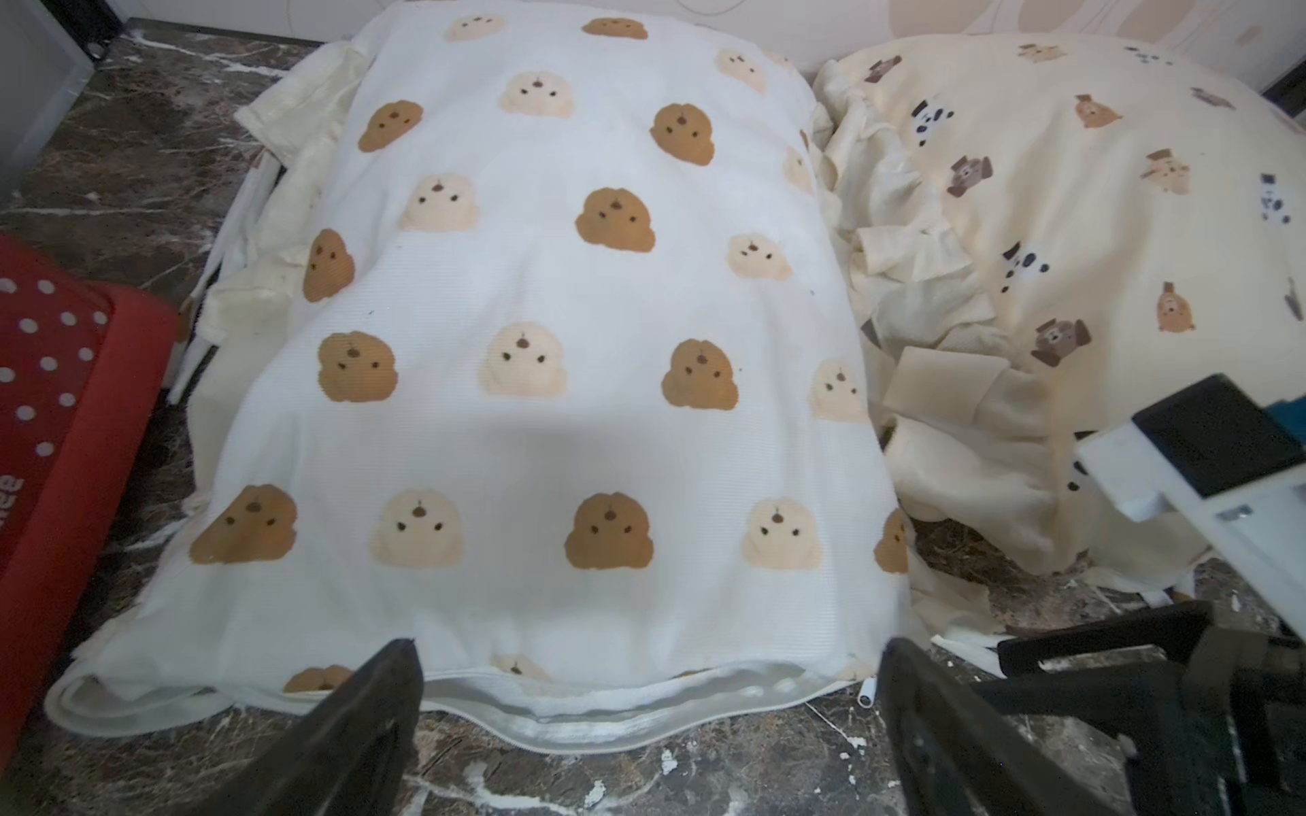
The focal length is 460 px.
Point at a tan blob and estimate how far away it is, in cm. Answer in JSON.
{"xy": [252, 531], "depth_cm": 20.1}
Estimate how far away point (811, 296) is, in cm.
25.8
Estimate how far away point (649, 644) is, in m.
0.20
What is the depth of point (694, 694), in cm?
23.5
